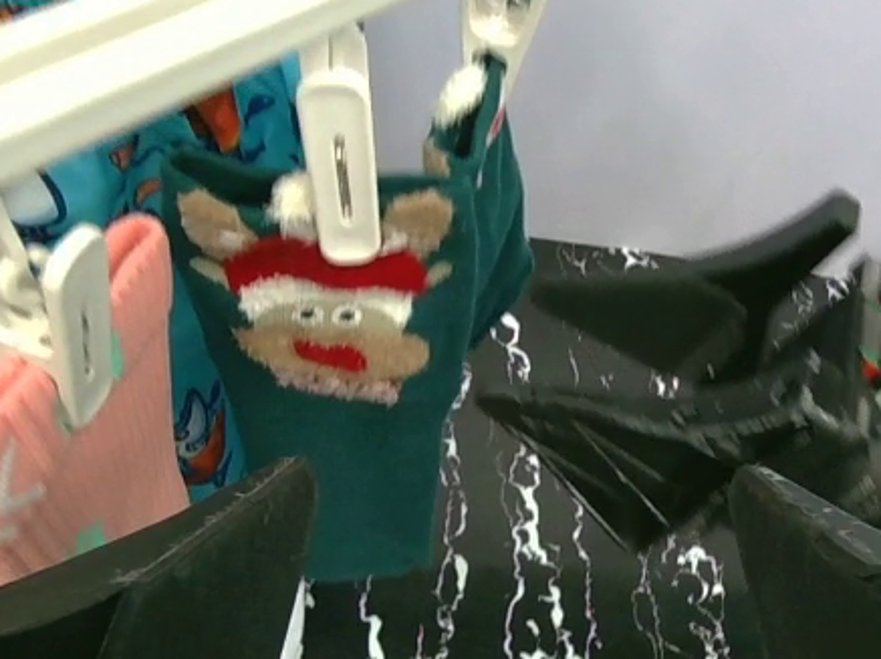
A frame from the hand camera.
gap fingertips the pink sock located at 27,476 (cm) = 9.7
lens-to-white clip located at 345,136 distance (cm) = 17.1
the white clip located at 345,136 L-R distance from jaws (cm; positive means right) = -3.9
